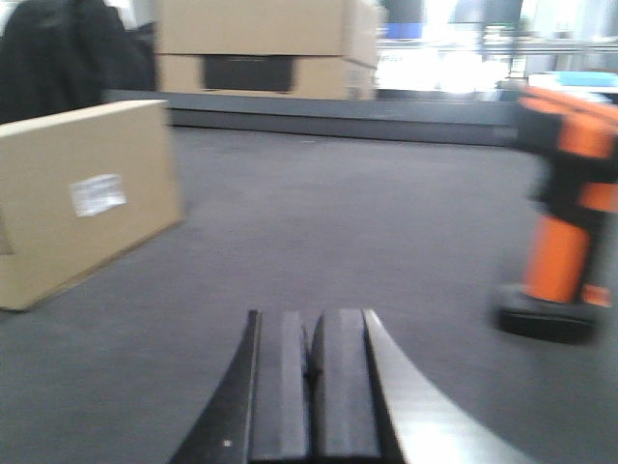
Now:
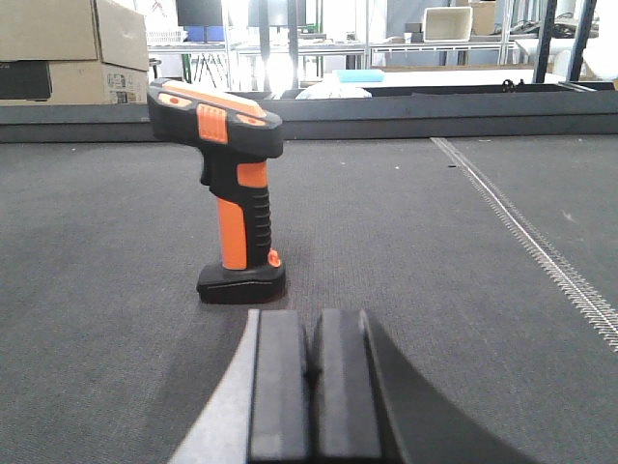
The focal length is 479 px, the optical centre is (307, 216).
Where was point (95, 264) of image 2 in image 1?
[363, 262]
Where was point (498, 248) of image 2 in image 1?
out of view
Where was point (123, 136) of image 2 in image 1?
[352, 132]
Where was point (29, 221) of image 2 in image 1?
[290, 209]
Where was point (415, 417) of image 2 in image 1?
on the gripper
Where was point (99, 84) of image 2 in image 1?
[337, 80]
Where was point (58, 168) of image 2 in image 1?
[300, 159]
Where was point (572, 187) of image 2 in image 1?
out of view
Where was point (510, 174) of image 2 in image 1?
out of view
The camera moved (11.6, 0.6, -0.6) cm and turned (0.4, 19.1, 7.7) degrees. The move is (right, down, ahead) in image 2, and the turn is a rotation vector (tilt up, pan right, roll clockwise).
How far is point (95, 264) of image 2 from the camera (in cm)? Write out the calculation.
Same point in image 1: (363, 262)
Lens distortion: small
With the camera's turn undone = (363, 262) rotated by (-0.4, -19.1, -7.7) degrees = (208, 269)
Disparity in x = 208 − 95 = 113 px
Pixels from centre = 208 − 307 = -99 px
Depth = (focal length × move right − pixels from centre × move ahead) ÷ disparity = (479 × 11.6 − (-99) × (-0.6)) ÷ 113 = (5556.4 − 59.4) ÷ 113 = 5497 ÷ 113 = 48.6 cm
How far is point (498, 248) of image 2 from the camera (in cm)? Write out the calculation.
Same point in image 1: out of view, so can't triangulate
Estimated depth ≈ 49.5 cm
